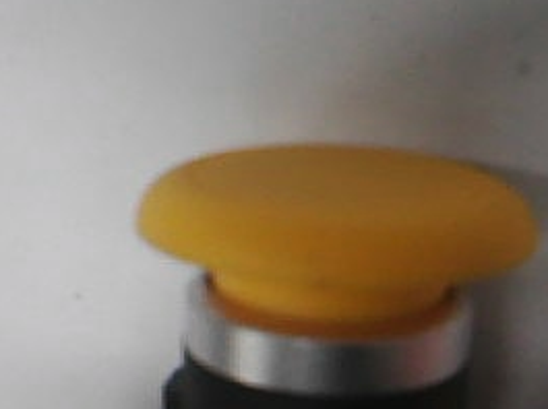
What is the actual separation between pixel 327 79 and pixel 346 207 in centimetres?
2.8

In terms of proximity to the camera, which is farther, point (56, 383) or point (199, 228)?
point (56, 383)

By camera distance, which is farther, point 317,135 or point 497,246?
point 317,135

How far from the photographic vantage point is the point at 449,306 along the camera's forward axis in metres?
0.096

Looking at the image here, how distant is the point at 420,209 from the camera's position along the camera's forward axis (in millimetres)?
92

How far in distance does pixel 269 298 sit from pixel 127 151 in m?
0.036

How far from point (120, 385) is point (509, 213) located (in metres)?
0.054

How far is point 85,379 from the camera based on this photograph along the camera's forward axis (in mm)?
125

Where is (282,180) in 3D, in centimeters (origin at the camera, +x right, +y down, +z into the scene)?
(0.1, -0.2, 9.7)

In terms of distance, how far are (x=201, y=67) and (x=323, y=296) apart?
1.49 inches

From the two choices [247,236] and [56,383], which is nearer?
[247,236]

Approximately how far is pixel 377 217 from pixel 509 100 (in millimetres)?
32

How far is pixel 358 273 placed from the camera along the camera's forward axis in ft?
0.286

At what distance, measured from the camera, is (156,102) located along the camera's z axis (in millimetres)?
119

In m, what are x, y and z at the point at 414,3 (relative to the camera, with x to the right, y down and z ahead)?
(0.015, -0.022, 0.113)

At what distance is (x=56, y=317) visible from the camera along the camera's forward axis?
12.4cm

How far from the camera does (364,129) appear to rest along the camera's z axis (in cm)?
11.6

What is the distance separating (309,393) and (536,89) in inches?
1.78

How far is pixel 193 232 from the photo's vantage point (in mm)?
92

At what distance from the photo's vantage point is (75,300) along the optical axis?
124mm

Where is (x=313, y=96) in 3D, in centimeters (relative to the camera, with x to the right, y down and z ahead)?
(0.4, -1.2, 11.6)
